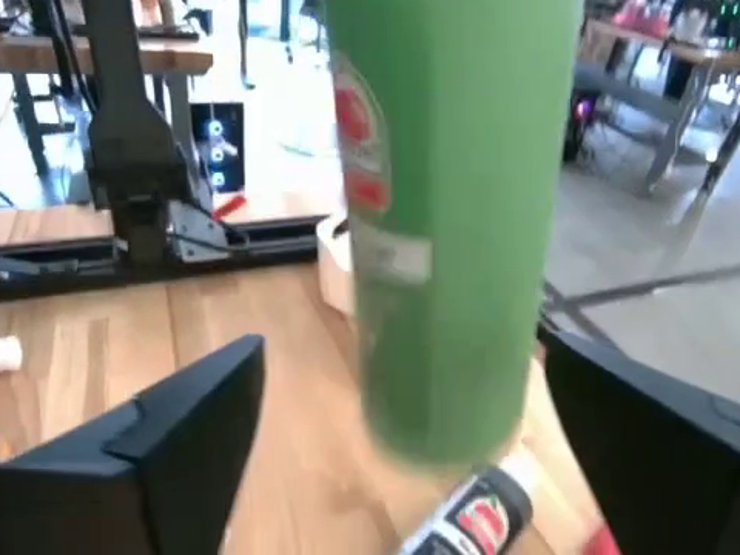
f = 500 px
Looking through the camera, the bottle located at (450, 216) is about 0.086 m away.
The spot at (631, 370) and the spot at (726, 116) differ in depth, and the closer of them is the spot at (631, 370).
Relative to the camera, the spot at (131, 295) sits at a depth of 0.507 m.
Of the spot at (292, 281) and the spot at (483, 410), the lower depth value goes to the spot at (483, 410).
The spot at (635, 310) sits 2.040 m from the camera.
